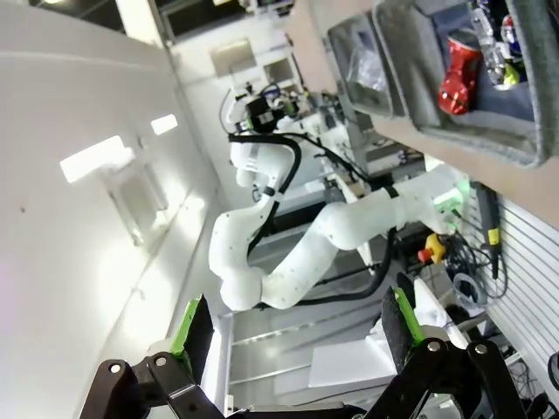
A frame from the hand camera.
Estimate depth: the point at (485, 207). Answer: 2.1 feet
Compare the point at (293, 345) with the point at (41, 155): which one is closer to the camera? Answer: the point at (41, 155)
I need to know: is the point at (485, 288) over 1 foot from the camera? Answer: yes
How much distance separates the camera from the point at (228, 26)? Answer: 15.5 feet
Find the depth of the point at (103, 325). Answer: 5.8 feet
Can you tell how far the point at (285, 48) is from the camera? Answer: 15.6 feet
